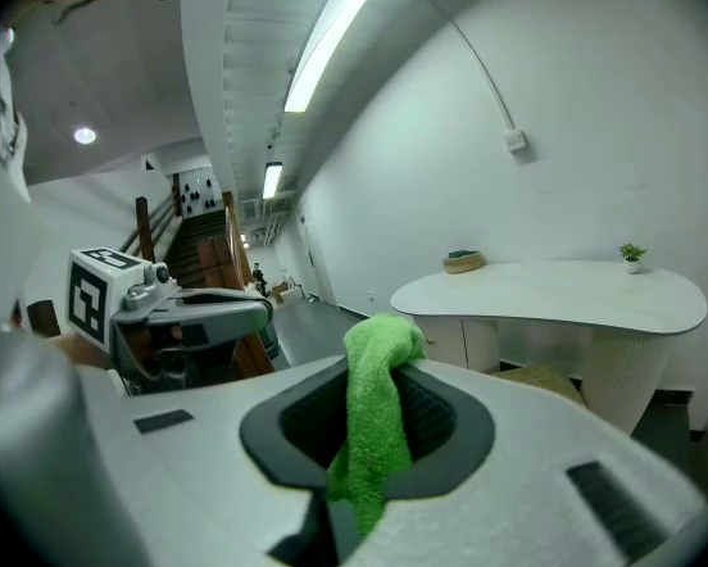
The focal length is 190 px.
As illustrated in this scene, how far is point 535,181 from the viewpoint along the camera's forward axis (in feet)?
1.900

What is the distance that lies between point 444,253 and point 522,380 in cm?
88.2

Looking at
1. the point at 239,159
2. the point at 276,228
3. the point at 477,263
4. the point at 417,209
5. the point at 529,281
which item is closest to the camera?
the point at 529,281

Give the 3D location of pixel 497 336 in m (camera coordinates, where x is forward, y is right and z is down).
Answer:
(0.752, 0.651, 0.262)

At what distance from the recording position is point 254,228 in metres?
4.132

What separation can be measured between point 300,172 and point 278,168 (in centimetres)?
99.6

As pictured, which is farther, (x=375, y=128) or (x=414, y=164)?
(x=375, y=128)

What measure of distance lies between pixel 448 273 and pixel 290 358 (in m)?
2.078

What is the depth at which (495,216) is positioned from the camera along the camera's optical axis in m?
0.819

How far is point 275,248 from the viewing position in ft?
15.503

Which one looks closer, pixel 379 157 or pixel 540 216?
pixel 540 216

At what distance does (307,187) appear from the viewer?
9.903ft

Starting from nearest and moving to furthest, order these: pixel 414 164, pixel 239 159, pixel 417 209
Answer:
1. pixel 414 164
2. pixel 417 209
3. pixel 239 159

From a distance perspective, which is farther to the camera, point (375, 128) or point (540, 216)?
point (375, 128)

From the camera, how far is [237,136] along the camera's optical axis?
5.513 ft

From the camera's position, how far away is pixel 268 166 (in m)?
2.061

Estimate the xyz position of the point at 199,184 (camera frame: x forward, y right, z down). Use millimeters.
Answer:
(4576, -4784, -2863)

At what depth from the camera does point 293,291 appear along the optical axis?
4924 millimetres

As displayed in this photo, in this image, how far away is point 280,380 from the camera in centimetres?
7.2

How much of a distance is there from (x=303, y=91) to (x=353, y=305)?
8.568 ft

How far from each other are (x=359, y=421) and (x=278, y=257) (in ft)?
16.801

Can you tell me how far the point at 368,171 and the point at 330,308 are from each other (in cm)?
272.4

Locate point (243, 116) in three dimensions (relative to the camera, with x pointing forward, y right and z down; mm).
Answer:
(1389, -1168, -1643)
